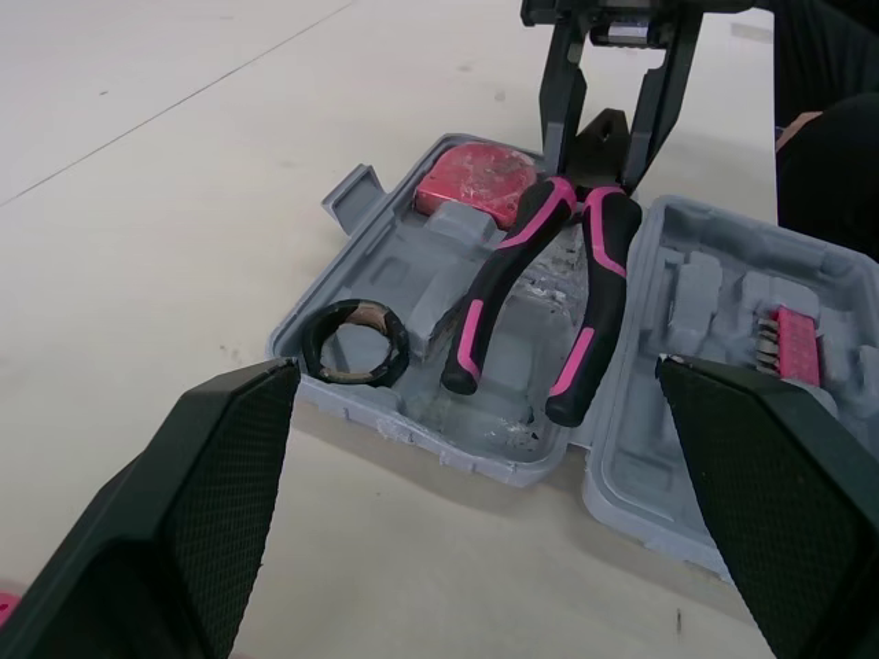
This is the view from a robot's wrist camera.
Prompt: How wide must the gripper open to fit around the tape roll?
Options: 199 mm | 92 mm | 42 mm
Response: 42 mm

Prompt: Which has more distance from the camera: the red tape measure or the open tool case?
Options: the red tape measure | the open tool case
Response: the red tape measure

